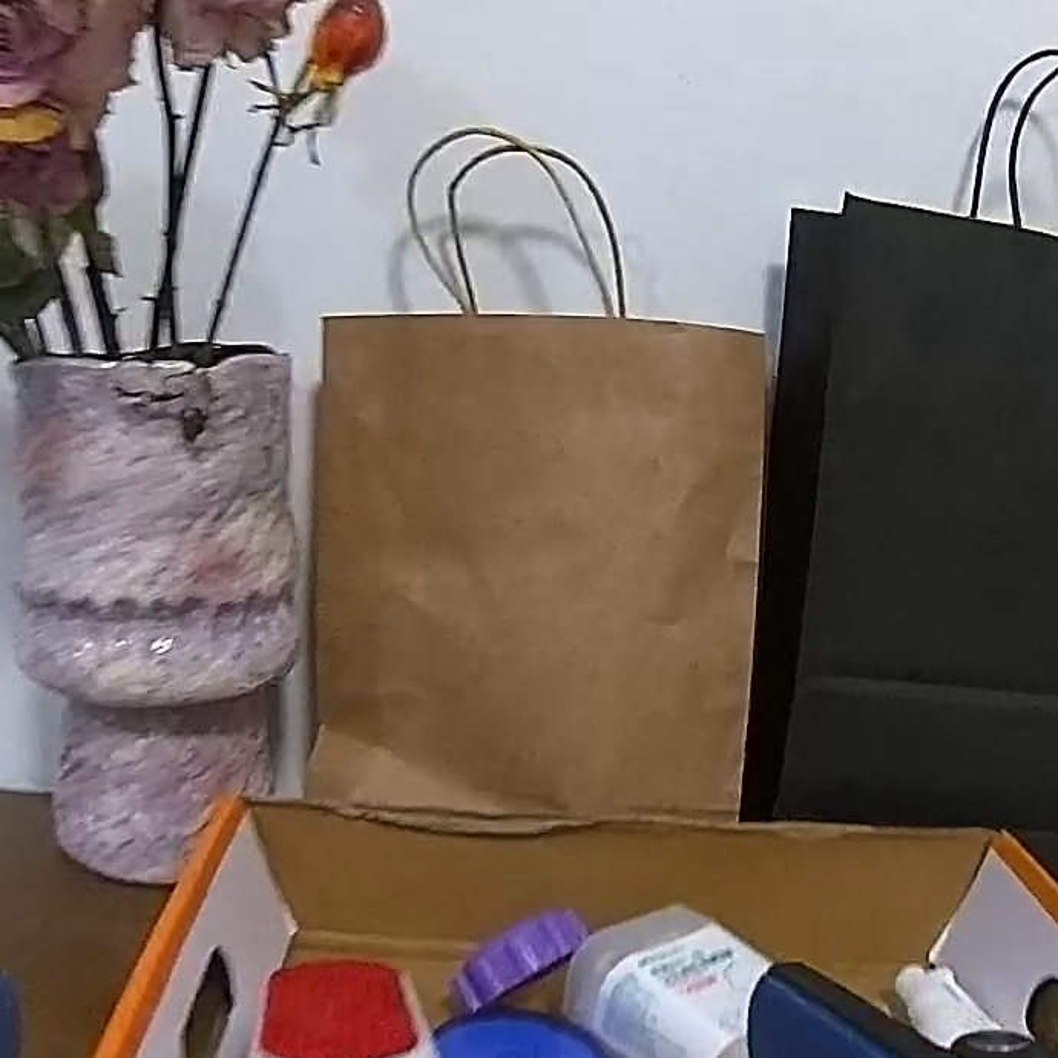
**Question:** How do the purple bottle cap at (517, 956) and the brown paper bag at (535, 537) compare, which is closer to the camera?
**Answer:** the purple bottle cap

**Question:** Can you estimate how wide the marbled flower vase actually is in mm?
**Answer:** 123 mm

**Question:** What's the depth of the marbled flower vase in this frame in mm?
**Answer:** 456 mm

